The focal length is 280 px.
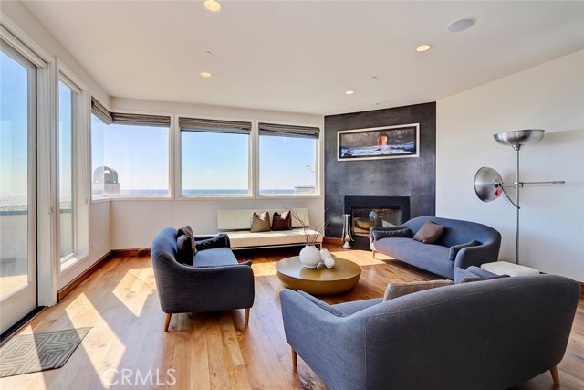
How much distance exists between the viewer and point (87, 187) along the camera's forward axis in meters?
3.78

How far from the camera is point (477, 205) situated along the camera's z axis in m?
4.39

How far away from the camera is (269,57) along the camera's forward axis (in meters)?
3.29

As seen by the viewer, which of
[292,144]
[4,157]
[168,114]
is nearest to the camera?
[4,157]

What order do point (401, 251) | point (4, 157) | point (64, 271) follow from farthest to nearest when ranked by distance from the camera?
point (401, 251), point (64, 271), point (4, 157)

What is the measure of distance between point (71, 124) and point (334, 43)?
3434 mm

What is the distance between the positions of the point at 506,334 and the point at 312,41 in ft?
9.62

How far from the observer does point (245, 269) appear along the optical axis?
2502mm

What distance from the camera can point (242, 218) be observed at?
5332 millimetres

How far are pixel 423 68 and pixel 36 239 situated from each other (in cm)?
485

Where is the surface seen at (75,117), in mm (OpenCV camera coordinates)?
(-2839, -1016, 3609)

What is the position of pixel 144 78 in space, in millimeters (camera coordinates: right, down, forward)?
(-2103, -1667, 3932)

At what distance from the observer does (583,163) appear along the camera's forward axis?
3.24 m

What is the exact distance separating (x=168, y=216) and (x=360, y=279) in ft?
11.8

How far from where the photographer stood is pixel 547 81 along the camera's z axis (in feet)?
11.5

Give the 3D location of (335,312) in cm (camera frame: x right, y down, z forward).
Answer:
(24, 65, 152)

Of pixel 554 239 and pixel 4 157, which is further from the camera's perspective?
pixel 554 239

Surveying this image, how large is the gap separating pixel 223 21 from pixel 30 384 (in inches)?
123

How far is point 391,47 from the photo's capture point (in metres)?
3.05

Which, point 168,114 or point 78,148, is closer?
point 78,148

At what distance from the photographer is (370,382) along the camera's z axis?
1161 millimetres

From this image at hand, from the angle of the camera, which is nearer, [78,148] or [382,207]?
[78,148]

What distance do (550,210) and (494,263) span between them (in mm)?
1055
